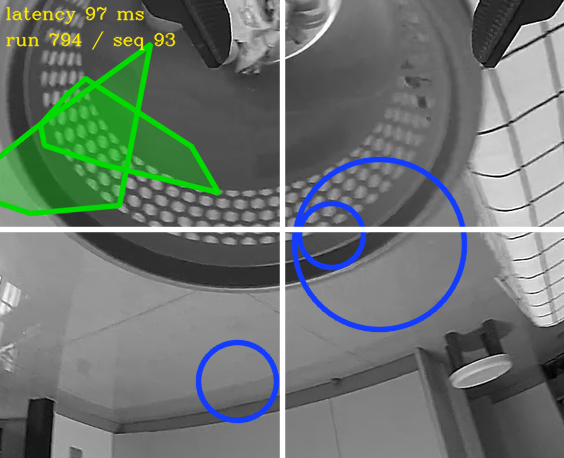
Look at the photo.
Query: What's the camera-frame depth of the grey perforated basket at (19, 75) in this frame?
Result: I'd say 17.1 centimeters.
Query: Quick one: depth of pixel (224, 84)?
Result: I'd say 41.0 centimeters.
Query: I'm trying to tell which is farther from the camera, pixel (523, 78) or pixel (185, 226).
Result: It's pixel (185, 226).
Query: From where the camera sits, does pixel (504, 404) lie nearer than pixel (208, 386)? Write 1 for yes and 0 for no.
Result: 0
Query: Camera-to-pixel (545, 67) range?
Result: Around 18.8 centimeters.
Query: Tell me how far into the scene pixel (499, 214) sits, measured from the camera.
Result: Roughly 29.7 centimeters.
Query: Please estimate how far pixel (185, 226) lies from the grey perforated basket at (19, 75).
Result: ~17.3 centimeters
